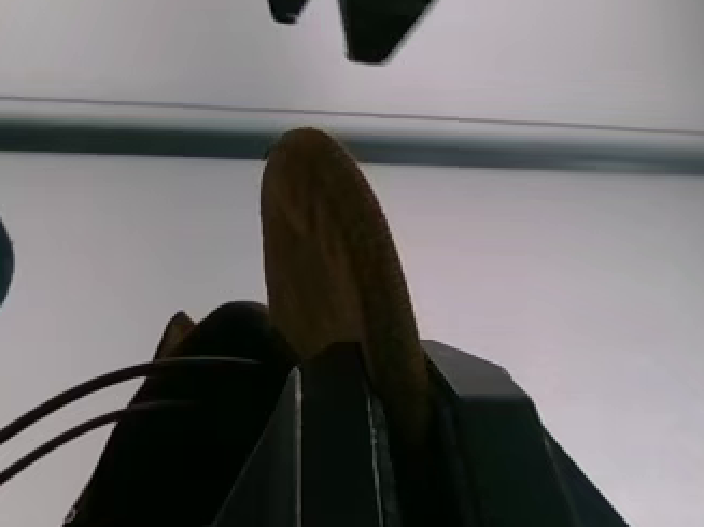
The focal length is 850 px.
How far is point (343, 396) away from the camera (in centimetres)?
7.7

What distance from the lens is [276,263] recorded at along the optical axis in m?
0.12

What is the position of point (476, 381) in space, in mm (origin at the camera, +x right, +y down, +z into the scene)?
(11, 11, 78)

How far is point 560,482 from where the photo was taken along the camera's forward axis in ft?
0.22

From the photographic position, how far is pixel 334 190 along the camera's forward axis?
0.304 ft

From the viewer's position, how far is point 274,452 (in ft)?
0.24

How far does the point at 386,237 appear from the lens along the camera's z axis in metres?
0.09

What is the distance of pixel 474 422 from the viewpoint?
0.07 m

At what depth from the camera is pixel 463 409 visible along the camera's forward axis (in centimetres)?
7.3

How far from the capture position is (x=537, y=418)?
0.07 metres

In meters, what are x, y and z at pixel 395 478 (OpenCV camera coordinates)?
(0.004, 0.019, 0.075)
